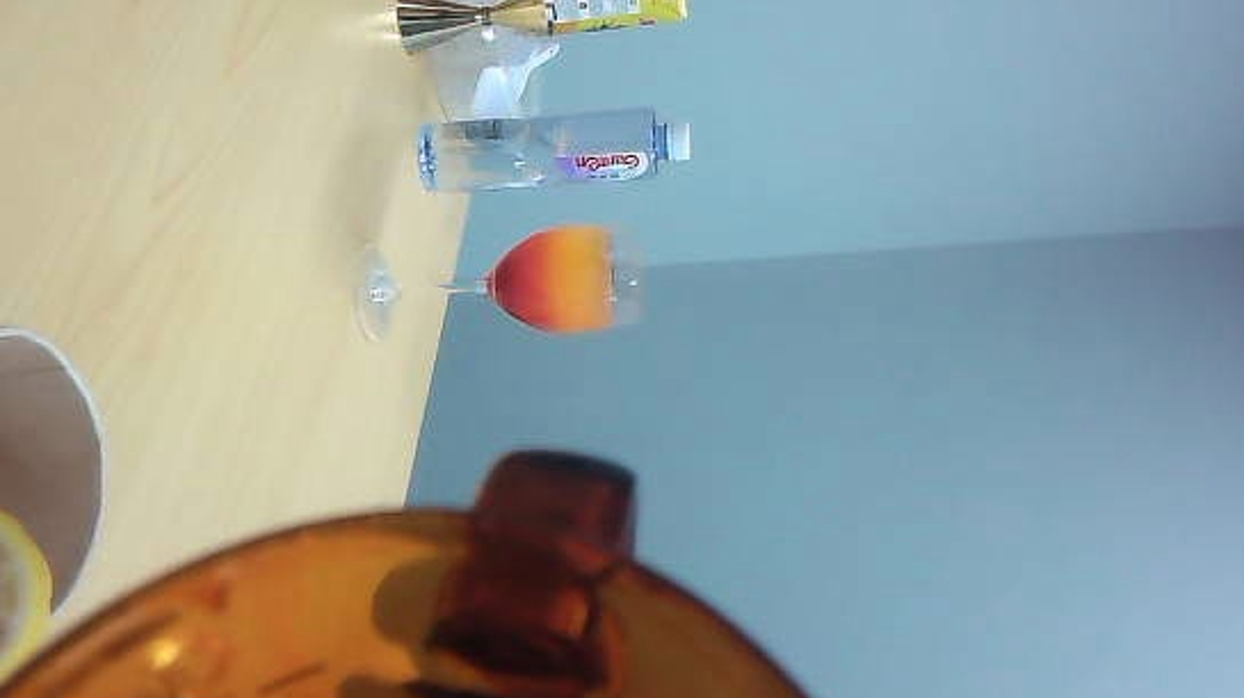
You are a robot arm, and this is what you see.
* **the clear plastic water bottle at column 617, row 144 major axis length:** 9 inches
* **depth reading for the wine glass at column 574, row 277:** 29 inches
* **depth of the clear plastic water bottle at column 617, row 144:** 34 inches
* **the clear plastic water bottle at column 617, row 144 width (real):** 2 inches
